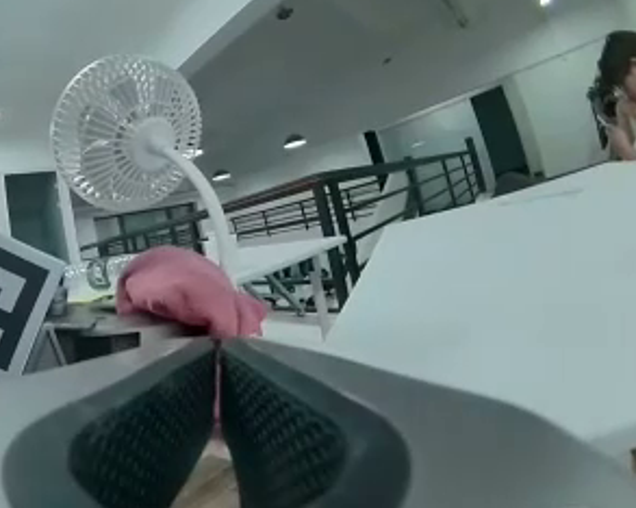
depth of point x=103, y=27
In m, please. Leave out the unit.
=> 2.55
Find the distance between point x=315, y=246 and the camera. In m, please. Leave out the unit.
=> 0.90
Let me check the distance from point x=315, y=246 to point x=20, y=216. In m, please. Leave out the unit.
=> 5.29
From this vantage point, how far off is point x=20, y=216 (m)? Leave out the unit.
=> 3.68
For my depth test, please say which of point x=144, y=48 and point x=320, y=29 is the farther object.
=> point x=320, y=29
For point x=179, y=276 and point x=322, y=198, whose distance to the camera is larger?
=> point x=322, y=198
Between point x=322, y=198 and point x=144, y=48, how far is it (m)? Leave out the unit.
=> 2.20
